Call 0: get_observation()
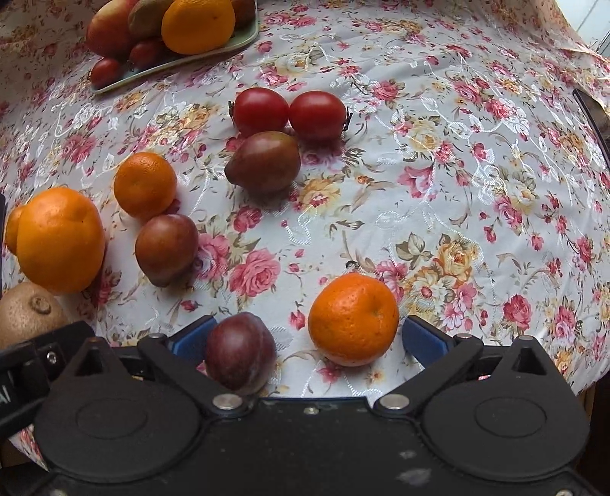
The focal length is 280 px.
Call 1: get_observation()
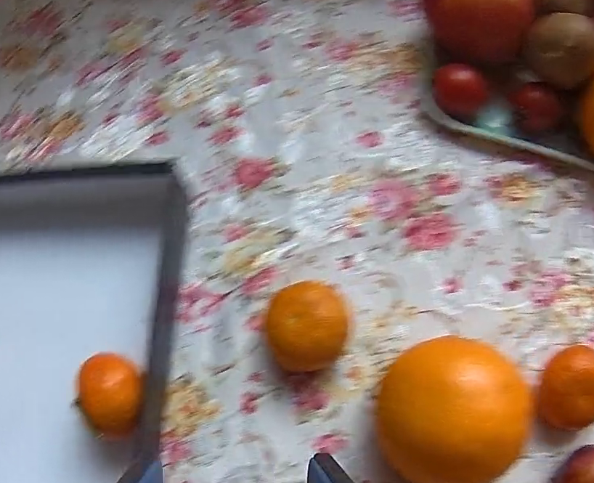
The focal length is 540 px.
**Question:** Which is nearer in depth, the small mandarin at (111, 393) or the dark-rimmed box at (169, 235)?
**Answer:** The small mandarin.

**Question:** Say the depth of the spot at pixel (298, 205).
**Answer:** ~12.0 inches.

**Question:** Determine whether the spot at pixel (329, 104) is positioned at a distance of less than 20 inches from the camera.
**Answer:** Yes.

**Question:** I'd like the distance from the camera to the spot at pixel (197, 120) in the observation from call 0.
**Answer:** ~7.2 inches.

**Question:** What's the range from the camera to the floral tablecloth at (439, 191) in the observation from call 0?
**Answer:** ~6.6 inches.

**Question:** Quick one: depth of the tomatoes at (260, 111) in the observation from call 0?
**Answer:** ~6.2 inches.

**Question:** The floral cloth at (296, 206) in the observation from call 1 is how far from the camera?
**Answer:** ~12.0 inches.

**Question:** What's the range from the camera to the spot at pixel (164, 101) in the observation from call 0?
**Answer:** ~7.4 inches.

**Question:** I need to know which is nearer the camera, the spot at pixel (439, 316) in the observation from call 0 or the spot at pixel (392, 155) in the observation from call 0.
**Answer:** The spot at pixel (439, 316) in the observation from call 0.

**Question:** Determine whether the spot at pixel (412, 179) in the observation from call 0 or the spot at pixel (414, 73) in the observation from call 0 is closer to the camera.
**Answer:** The spot at pixel (412, 179) in the observation from call 0.

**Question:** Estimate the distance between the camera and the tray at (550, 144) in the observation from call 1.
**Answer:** ~12.2 inches.

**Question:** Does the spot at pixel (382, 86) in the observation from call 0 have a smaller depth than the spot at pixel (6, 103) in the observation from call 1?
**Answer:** Yes.

